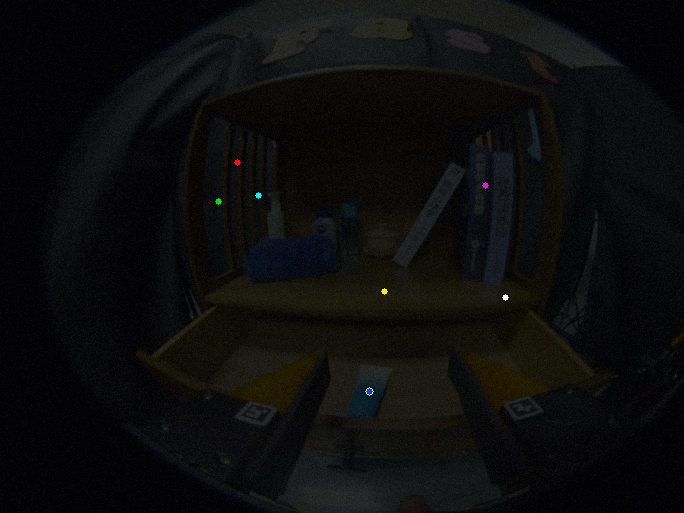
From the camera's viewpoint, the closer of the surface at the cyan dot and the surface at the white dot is the surface at the white dot.
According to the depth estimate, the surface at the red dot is 43.4 cm from the camera.
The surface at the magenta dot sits 32.2 cm from the camera.
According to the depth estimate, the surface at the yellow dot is 35.4 cm from the camera.
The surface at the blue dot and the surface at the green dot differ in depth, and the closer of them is the surface at the blue dot.
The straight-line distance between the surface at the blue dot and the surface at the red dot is 53.9 cm.
